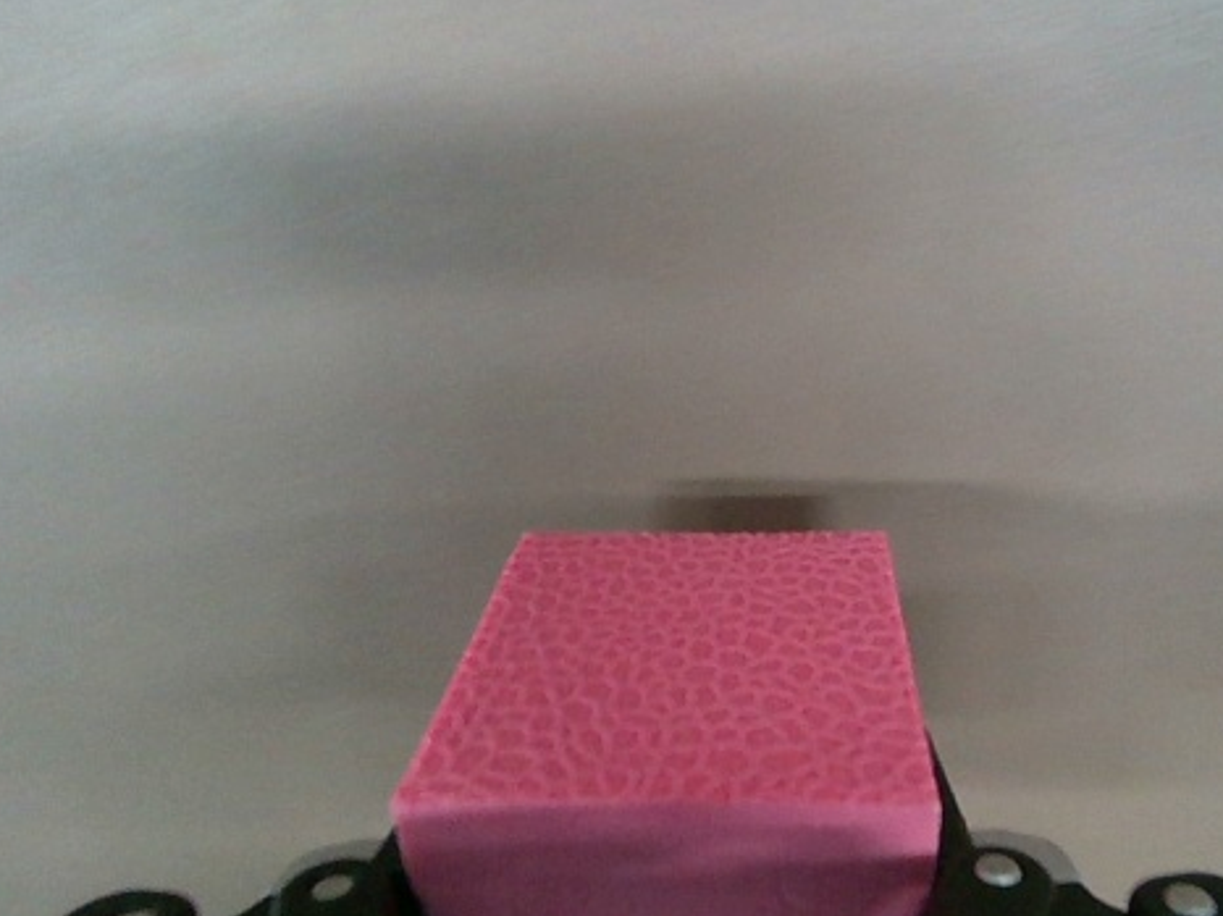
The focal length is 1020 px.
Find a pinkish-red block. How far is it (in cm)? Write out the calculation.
Location: (665, 801)
Edge pixels: (405, 778), (932, 778)
Size in the image = 932 - 405 = 527 px
Actual size ~ 5.8 cm
Depth = focal length * actual size / size in the image = 1020 * 5.8 / 527 = 11.2 cm
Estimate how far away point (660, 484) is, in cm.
18.6
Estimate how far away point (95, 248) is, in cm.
17.9
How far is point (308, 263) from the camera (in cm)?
17.6
